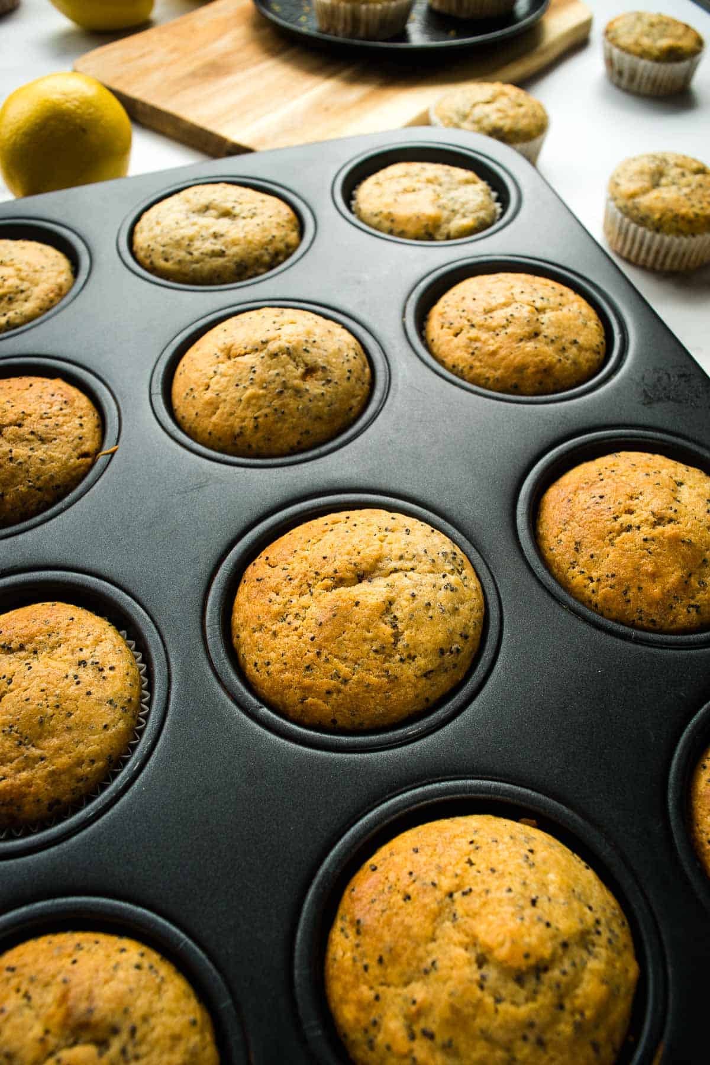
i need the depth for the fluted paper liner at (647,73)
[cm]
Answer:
67.0
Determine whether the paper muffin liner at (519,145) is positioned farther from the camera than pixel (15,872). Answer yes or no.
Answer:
Yes
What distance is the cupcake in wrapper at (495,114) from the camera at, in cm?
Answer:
58.9
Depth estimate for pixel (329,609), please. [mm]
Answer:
395
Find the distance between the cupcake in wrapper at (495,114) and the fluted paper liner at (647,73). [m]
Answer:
0.148
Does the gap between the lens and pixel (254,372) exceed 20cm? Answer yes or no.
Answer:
Yes
